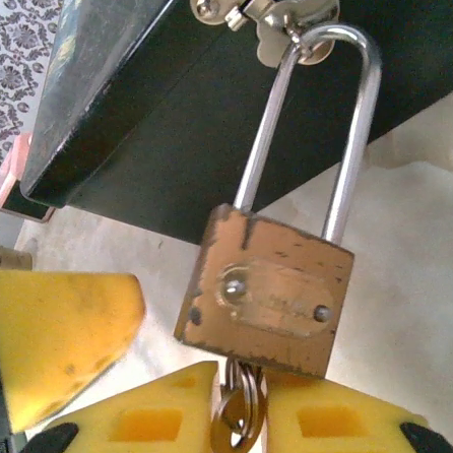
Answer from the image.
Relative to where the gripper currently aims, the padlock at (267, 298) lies 0.5 centimeters right and 3.0 centimeters up.
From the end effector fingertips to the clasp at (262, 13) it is 8.7 centimeters.
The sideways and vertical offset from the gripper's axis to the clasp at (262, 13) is 0.6 centimeters right and 7.8 centimeters up.
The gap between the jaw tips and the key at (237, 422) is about 1.6 centimeters.
